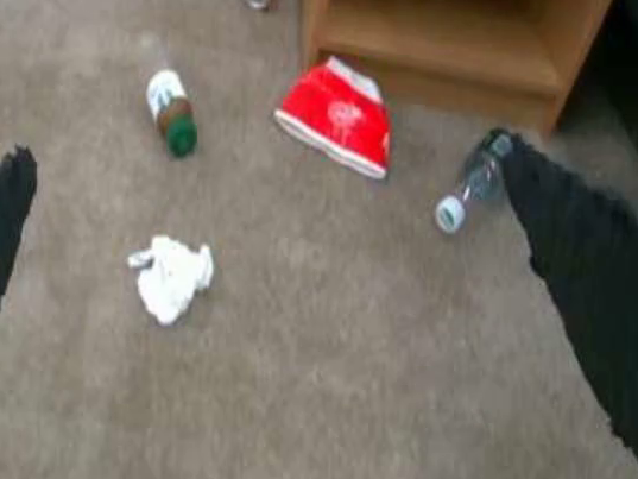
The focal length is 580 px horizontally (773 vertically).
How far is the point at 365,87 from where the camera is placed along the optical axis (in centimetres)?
83.9

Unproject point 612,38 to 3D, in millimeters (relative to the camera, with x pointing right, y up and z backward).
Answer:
(516, 273, -1104)

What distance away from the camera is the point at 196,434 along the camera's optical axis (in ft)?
1.830

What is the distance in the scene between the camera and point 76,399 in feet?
1.773

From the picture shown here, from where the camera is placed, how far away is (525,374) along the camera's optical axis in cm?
69.8

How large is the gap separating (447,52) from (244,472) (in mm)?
580

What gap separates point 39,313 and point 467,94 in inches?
26.32

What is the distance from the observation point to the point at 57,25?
0.838 metres

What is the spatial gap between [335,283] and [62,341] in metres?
0.312

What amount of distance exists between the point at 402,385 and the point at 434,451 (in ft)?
0.192

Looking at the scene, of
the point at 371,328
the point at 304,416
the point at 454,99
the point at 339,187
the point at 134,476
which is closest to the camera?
the point at 134,476

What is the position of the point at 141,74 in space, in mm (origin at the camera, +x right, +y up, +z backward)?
(-264, 184, -821)

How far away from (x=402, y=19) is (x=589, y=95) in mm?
356

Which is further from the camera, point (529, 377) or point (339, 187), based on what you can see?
point (339, 187)

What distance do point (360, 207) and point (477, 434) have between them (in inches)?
9.92

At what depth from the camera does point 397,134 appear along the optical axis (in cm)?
87.8

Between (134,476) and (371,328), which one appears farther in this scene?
(371,328)

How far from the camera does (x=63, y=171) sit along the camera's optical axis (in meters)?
0.686

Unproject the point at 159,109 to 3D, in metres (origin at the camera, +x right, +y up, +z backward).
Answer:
(-0.209, 0.128, -0.731)

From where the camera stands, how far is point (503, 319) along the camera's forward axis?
73.5cm

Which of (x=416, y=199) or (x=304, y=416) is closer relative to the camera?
(x=304, y=416)

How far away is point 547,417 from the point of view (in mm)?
674

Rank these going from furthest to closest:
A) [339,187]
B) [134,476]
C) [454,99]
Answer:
[454,99]
[339,187]
[134,476]
